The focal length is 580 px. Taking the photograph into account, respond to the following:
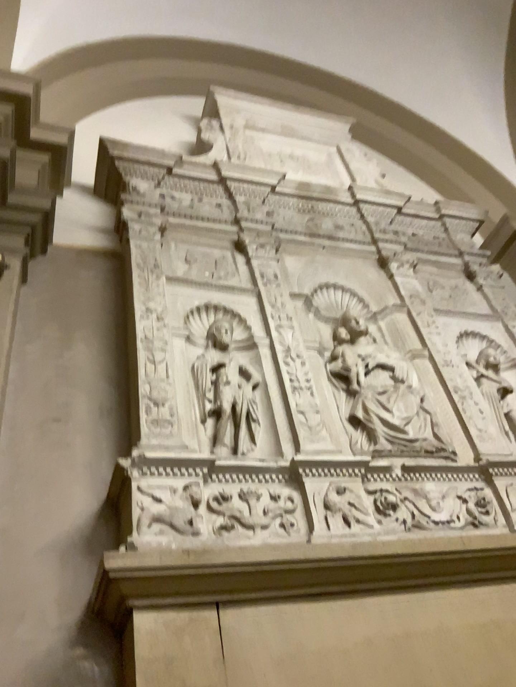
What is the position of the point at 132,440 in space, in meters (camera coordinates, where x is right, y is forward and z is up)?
(-0.46, 2.09, -0.36)

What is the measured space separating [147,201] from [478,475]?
6.07 ft

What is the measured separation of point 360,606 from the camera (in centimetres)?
167

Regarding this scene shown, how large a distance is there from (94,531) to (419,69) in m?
3.92

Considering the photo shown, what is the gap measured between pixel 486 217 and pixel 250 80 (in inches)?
77.5

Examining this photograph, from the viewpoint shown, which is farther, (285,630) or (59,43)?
(59,43)

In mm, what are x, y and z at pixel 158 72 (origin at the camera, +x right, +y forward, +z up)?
(-668, 3848, 1794)

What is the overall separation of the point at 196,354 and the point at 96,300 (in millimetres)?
554

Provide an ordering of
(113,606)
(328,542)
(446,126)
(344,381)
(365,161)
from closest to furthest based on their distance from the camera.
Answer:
(113,606)
(328,542)
(344,381)
(365,161)
(446,126)

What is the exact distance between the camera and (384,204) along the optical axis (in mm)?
3410

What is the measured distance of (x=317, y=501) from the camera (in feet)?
6.22

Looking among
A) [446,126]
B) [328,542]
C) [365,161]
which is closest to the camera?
[328,542]

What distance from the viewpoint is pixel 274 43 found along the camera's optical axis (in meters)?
4.17

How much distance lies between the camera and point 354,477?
2.01 m

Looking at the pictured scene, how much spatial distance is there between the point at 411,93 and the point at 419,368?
2611mm

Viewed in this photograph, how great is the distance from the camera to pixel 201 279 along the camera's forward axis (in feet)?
8.46

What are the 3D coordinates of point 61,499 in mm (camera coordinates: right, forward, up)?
(-632, 1854, -505)

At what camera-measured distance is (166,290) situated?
244 cm

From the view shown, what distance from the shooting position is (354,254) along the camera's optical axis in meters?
3.07

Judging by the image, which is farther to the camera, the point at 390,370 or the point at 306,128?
the point at 306,128

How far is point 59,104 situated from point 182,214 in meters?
1.13

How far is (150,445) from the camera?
1.83 m
